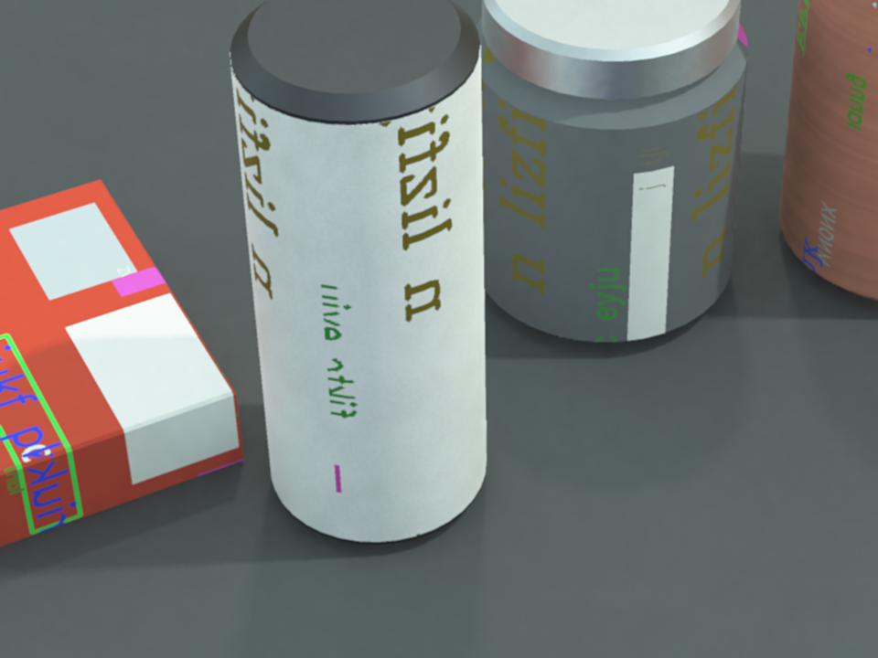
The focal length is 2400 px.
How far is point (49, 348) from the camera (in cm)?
59.8
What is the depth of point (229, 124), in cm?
70.5
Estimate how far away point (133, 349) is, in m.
0.597
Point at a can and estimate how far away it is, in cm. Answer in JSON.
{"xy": [366, 258], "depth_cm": 51.3}
